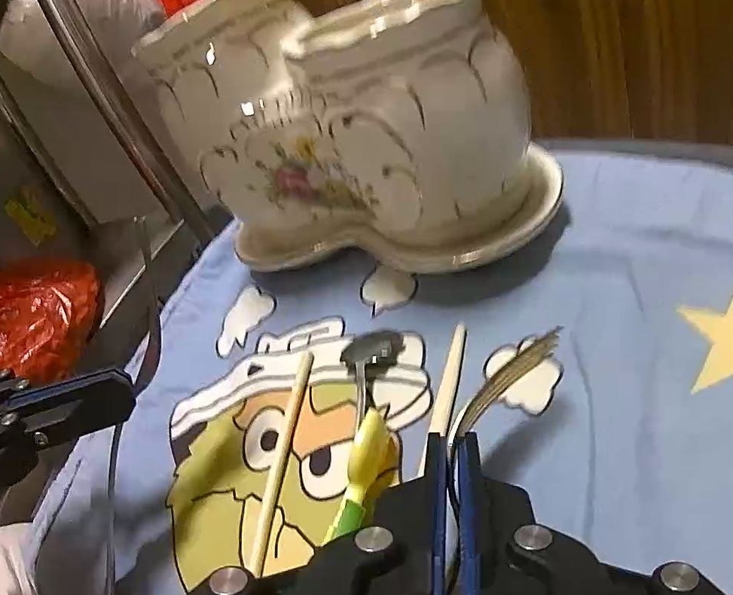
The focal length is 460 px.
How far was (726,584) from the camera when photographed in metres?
0.081

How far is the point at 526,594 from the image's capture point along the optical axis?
0.063 metres

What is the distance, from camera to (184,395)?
9.19 inches

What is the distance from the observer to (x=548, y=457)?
0.136 meters

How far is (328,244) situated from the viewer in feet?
0.760

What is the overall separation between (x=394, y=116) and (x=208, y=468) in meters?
0.165

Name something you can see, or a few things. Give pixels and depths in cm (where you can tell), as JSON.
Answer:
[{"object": "small steel spoon", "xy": [371, 355], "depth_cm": 19.3}, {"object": "yellow-green spoon", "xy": [363, 468], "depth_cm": 14.4}, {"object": "blue cloth", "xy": [717, 446], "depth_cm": 10.9}, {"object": "gold fork", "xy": [514, 370]}, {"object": "steel rail", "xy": [99, 61], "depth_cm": 40.2}]

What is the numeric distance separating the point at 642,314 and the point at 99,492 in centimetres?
28.2

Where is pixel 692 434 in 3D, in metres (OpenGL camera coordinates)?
(0.103, -0.043, -0.116)

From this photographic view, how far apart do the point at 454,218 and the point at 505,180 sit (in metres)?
0.026

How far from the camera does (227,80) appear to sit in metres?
0.175

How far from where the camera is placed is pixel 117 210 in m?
0.782

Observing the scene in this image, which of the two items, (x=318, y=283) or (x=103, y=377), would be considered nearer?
(x=103, y=377)

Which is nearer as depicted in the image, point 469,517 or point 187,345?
point 469,517

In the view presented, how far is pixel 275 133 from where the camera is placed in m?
0.184

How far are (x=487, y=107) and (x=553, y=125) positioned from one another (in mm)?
979

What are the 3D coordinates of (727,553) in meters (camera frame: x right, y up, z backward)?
(0.100, -0.073, -0.086)

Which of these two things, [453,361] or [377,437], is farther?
[453,361]
